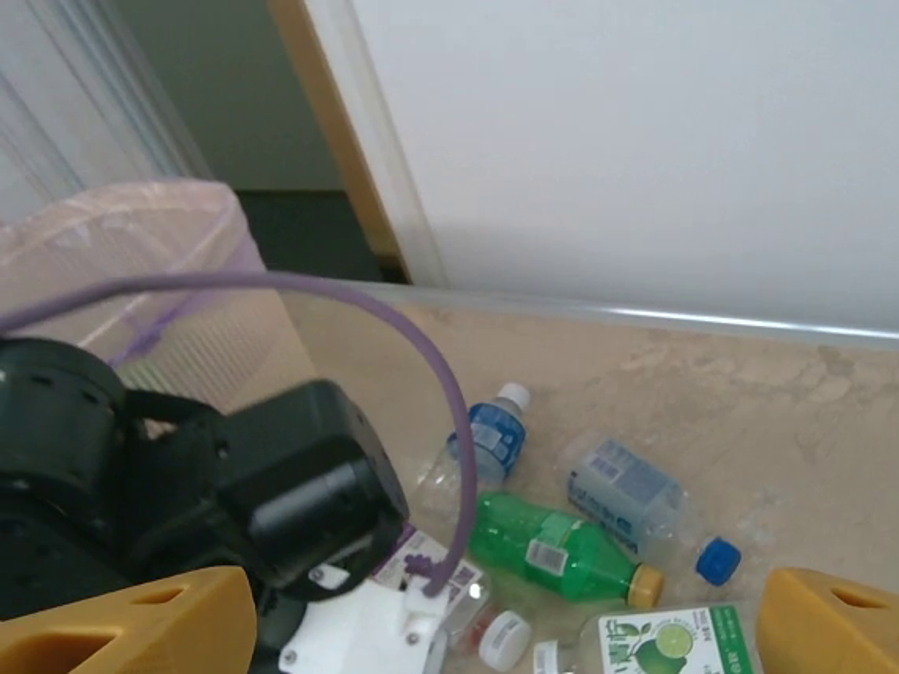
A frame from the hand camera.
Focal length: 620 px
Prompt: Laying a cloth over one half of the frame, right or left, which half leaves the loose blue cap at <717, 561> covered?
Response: right

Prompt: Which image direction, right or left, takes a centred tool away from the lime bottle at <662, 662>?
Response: left

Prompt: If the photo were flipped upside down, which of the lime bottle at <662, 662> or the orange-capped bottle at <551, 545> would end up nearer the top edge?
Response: the lime bottle

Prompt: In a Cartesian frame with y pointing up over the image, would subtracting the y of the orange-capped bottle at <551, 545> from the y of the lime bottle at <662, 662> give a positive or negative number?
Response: negative

